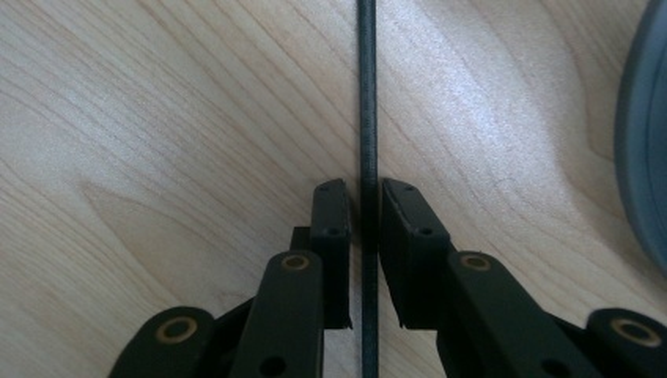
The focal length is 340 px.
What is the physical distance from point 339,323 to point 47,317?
4.48 inches

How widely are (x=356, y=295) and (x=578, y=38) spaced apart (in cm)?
9.6

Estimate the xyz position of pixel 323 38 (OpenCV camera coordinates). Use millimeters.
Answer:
(-3, -42, 97)

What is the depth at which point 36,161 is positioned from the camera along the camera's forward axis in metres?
0.107

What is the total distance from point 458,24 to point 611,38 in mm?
43

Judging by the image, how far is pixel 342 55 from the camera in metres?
0.098

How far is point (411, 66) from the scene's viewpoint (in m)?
0.098

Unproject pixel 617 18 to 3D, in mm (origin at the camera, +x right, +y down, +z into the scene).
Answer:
(79, -47, 94)

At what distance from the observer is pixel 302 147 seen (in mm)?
105

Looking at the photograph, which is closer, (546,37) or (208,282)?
(546,37)

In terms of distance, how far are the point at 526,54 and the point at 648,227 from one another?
0.066m

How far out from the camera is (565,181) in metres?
0.106

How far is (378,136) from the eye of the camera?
0.103m

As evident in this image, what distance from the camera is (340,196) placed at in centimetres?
8.2

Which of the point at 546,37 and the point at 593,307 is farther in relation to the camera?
the point at 593,307

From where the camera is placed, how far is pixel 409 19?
95 millimetres

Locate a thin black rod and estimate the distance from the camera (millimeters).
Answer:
[365,95], 99 millimeters
